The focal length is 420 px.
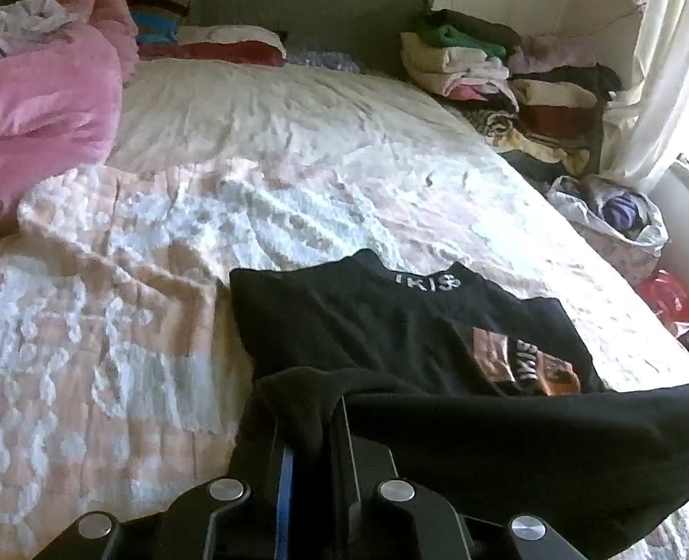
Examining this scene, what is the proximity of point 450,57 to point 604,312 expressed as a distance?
1.356 m

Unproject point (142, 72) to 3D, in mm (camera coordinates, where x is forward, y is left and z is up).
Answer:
(1129, 629, 679)

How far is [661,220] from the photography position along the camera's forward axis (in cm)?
137.8

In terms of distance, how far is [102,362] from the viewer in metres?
0.289

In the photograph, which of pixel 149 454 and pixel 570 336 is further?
pixel 570 336

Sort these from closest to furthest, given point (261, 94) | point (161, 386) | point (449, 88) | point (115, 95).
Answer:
point (161, 386), point (115, 95), point (261, 94), point (449, 88)

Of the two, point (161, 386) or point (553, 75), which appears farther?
point (553, 75)

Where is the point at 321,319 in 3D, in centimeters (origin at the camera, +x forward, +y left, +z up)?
(35.8, 2.0, -3.4)

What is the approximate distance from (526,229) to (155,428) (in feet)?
2.297

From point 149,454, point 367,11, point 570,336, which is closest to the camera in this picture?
point 149,454

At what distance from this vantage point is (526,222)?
769 millimetres

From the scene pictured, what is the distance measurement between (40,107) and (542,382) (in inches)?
27.47

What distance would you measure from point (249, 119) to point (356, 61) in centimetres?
117.7

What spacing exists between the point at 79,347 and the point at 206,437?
0.446 feet

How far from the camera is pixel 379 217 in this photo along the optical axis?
0.598 meters

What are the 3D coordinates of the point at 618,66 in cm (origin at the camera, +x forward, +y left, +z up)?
(165.7, -144.9, 112.7)

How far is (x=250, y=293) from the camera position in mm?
365

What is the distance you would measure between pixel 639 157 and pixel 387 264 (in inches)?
63.80

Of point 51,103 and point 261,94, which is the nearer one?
point 51,103

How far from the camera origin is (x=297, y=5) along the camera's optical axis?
1634 millimetres

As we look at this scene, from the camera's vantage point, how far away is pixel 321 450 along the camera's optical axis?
96 mm

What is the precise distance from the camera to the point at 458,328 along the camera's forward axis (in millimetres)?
405

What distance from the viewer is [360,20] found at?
1744 mm
